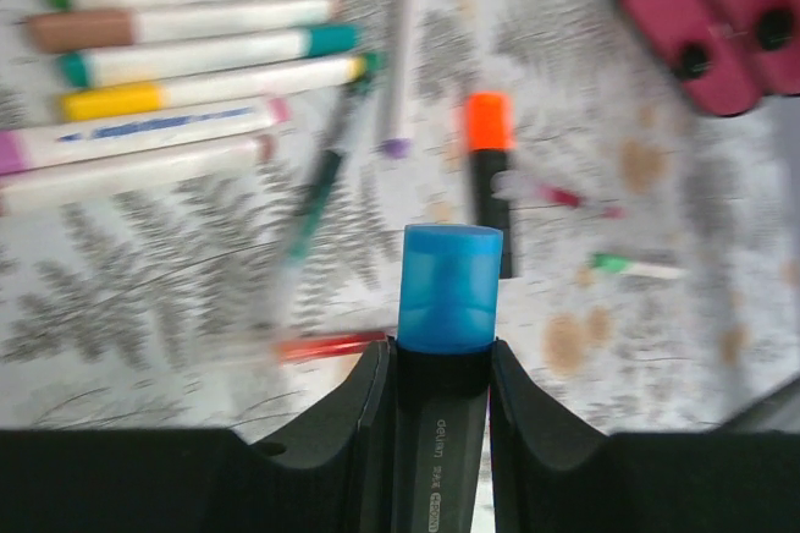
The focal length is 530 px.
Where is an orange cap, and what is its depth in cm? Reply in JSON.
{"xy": [486, 111], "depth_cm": 29.7}
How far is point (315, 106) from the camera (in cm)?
24.1
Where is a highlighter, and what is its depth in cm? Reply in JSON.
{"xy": [490, 144], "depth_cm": 29.6}
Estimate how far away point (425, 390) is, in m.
0.133
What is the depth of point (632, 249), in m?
0.412
